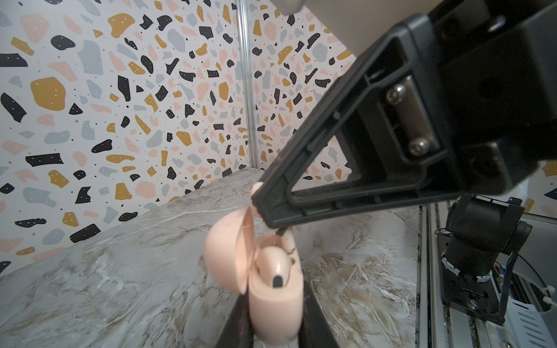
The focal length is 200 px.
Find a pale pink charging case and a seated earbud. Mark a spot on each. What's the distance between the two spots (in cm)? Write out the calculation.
Pale pink charging case: at (233, 248), depth ~ 7.1 cm
Seated earbud: at (273, 262), depth ~ 7.1 cm
Offset in the image plane ~ 1.6 cm
Depth offset = 7.1 - 7.1 = 0.0 cm
Total distance = sqrt(offset in the image plane**2 + depth offset**2) = sqrt(1.6**2 + 0.0**2) = 1.6 cm
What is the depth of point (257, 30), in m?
0.788
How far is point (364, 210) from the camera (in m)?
0.084
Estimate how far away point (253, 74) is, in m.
0.868
